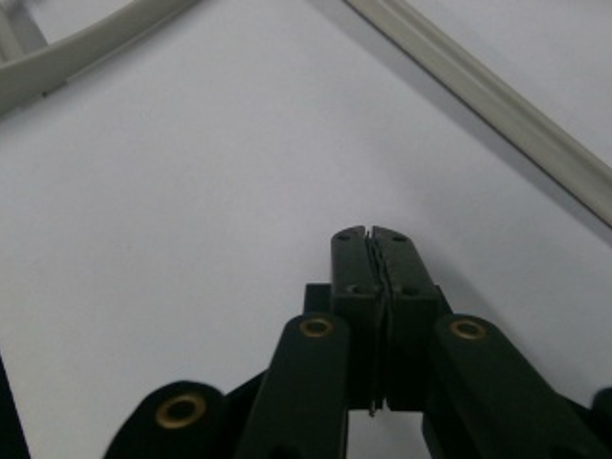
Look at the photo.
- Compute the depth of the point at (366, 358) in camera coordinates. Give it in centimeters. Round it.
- roughly 8 cm
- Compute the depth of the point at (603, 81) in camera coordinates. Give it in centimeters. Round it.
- roughly 12 cm
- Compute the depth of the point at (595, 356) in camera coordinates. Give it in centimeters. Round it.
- roughly 9 cm
